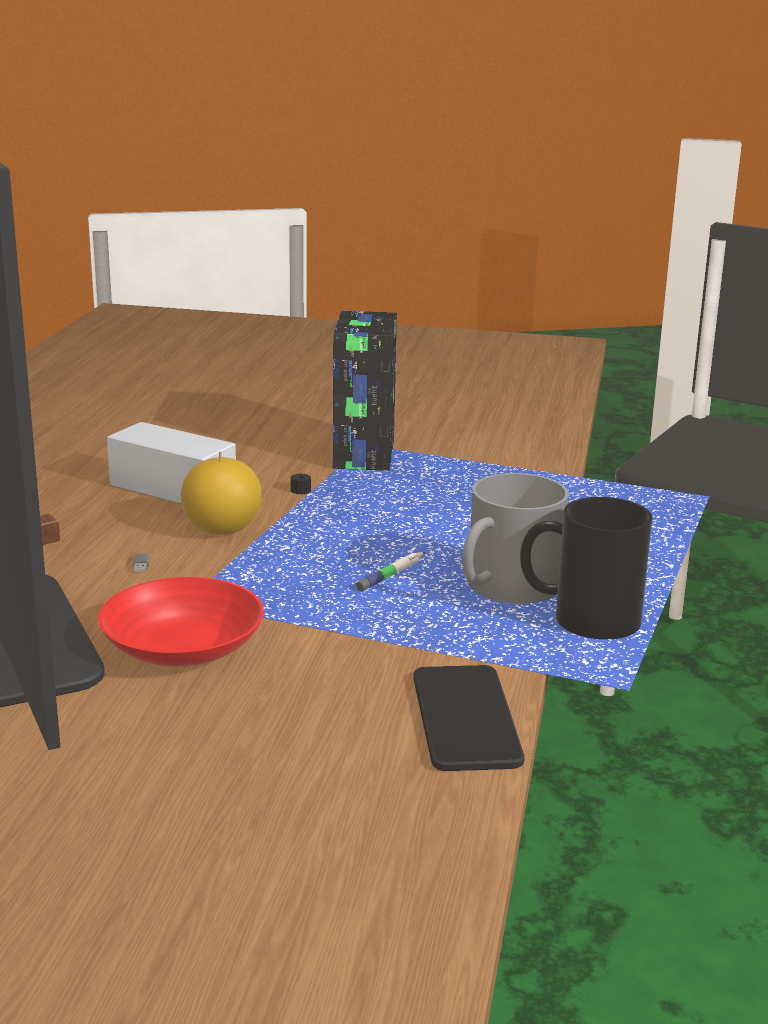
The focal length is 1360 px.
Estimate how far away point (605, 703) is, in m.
2.608
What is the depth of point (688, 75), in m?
4.794
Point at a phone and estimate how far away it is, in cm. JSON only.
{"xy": [467, 719], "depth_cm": 107.0}
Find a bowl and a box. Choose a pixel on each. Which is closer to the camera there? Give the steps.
Bowl: pixel (181, 620), depth: about 122.0 cm
Box: pixel (364, 390), depth: about 154.2 cm
Compare the depths: 122.0 < 154.2
Answer: bowl
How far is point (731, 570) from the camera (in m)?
3.166
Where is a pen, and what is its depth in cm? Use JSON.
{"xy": [388, 571], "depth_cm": 131.2}
